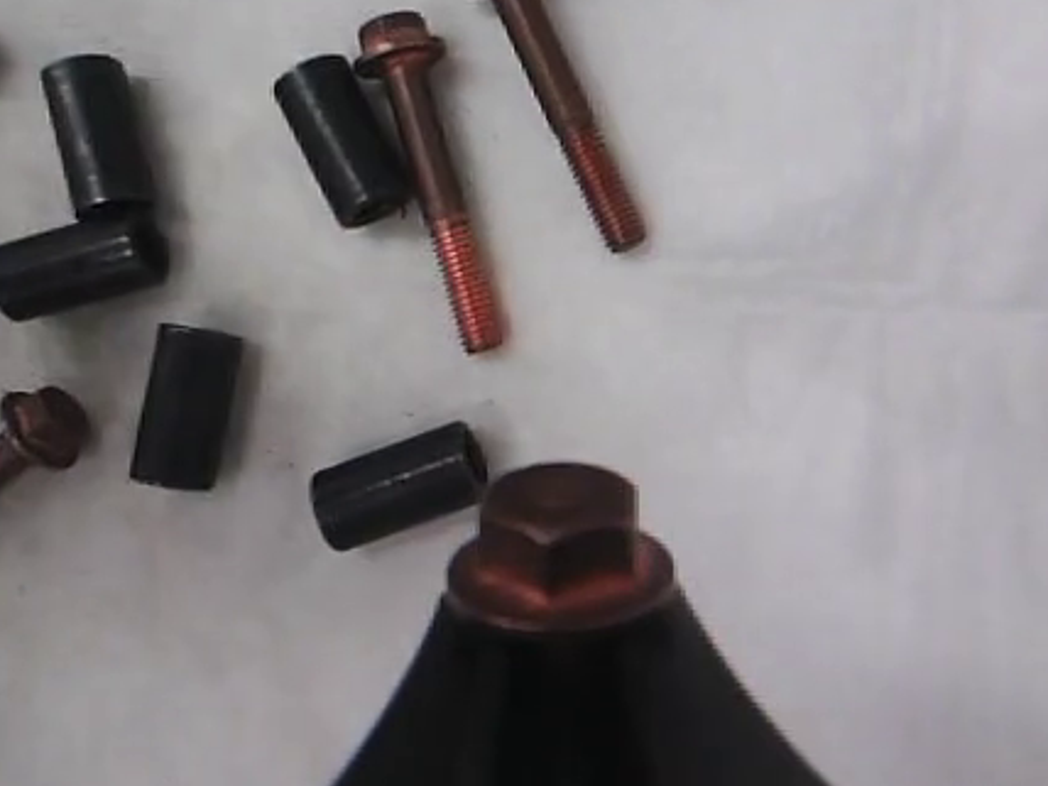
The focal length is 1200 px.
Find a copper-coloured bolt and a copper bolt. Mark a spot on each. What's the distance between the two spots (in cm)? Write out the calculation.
Copper-coloured bolt: pixel (42, 422), depth ≈ 26.0 cm
Copper bolt: pixel (402, 55), depth ≈ 25.5 cm
Offset in the image plane ≈ 11.0 cm
Depth offset = 26.0 - 25.5 = 0.5 cm
Distance = sqrt(offset in the image plane^2 + depth offset^2) = sqrt(11.0^2 + 0.5^2) = 11.0 cm
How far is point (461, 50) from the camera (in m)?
0.27
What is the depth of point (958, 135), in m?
0.25
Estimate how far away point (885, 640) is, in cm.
24.5
